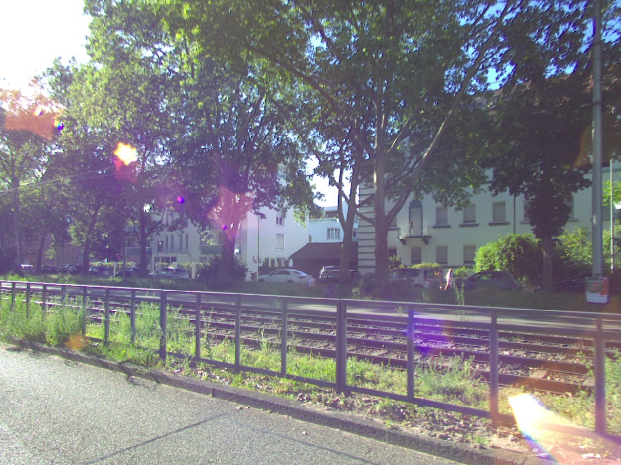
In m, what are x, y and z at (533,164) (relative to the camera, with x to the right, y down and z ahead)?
(10.03, -2.98, 23.18)

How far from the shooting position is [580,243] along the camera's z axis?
3634 centimetres

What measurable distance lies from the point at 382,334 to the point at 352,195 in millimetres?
13234

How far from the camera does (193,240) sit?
6031 centimetres

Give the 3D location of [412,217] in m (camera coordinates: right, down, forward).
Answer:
(8.83, -1.27, 43.70)

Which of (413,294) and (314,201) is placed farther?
(314,201)

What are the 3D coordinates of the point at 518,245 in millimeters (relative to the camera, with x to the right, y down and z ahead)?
(14016, 912, 34481)

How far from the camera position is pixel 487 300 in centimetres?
1994

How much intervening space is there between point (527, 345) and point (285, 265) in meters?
51.8

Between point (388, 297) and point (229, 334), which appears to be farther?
point (388, 297)

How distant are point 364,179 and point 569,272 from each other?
15210 millimetres

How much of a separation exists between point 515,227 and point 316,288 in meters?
19.0

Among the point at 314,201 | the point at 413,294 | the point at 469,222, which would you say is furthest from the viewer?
the point at 469,222

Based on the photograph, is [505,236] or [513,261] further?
[505,236]

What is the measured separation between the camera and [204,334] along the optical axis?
11678mm

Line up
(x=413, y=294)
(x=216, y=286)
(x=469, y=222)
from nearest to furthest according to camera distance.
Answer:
(x=413, y=294) < (x=216, y=286) < (x=469, y=222)

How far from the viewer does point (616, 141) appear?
2394 centimetres

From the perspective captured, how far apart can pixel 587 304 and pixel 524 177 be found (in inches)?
320

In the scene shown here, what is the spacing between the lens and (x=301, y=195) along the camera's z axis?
1448 inches

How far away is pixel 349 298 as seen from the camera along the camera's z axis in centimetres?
2269

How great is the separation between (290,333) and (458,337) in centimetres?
391

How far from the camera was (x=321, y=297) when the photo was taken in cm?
2440

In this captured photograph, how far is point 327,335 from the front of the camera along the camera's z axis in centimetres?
1169
